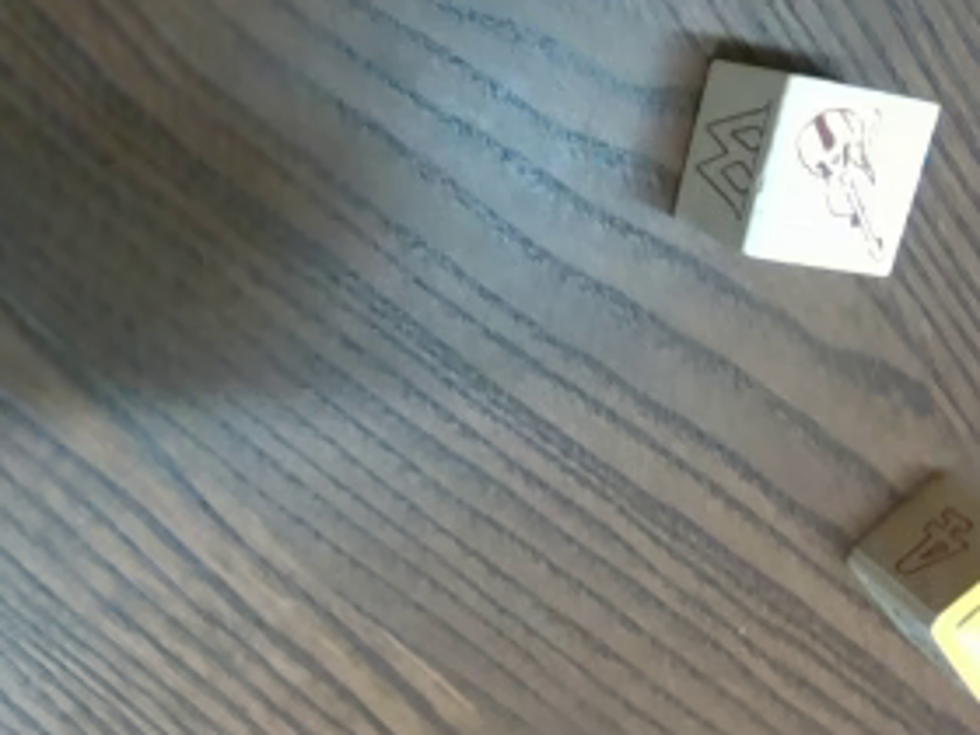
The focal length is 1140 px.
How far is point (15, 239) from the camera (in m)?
0.192
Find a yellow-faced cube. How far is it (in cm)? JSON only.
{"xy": [960, 572], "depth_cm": 22.8}
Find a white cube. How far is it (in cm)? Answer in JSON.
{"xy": [803, 169], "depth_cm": 18.7}
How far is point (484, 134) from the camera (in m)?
0.204
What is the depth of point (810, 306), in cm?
23.1
